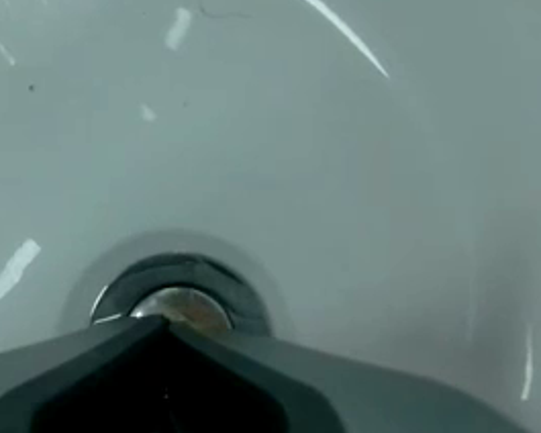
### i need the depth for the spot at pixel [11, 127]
105 mm or so.

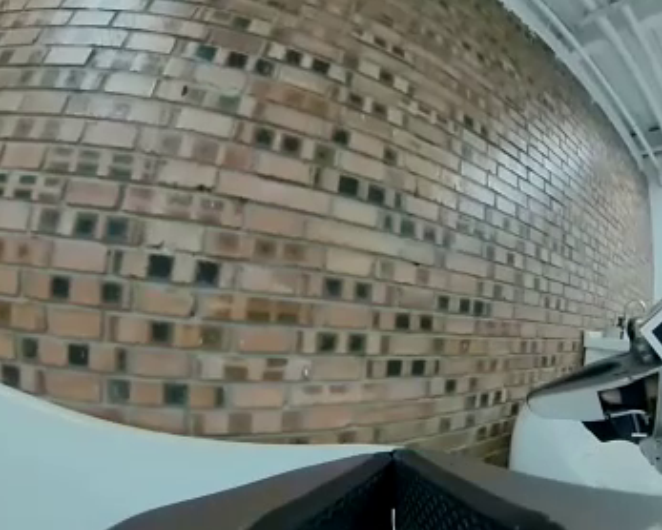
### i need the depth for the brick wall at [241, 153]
583 mm or so.

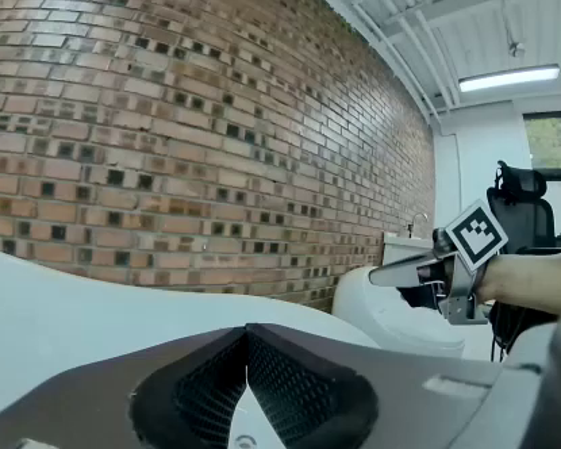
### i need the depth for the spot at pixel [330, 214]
1055 mm or so.

